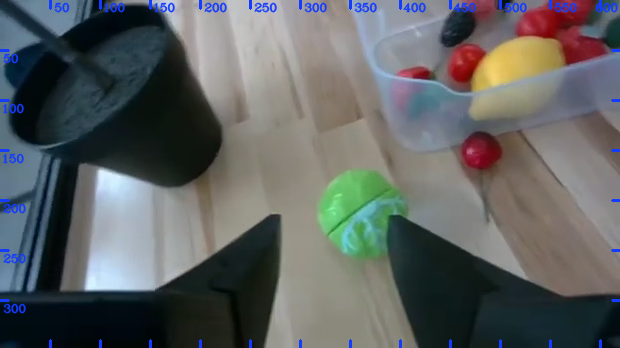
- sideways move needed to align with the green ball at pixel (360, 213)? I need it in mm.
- Right: 15 mm.
